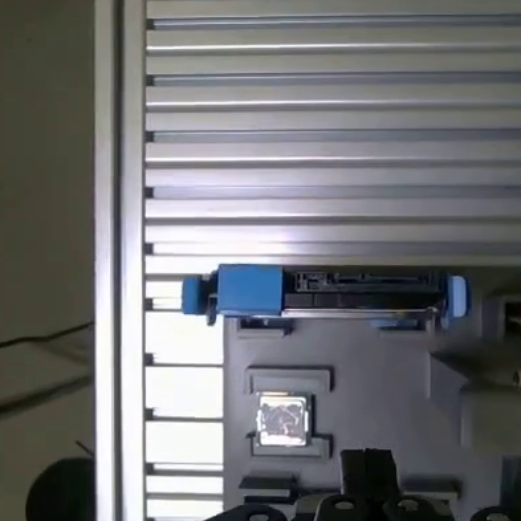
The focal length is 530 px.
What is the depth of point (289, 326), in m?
0.359
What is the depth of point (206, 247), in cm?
37.0
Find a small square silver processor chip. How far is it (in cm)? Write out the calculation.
Position in the image: (283, 412)
Edge pixels: (256, 419), (309, 419)
Apparent span = 309 - 256 = 53 px
Actual span ≈ 3.6 cm
Distance from the camera = focal length * actual span / apparent span = 530 * 3.6 / 53 = 36.0 cm
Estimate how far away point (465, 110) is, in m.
0.361
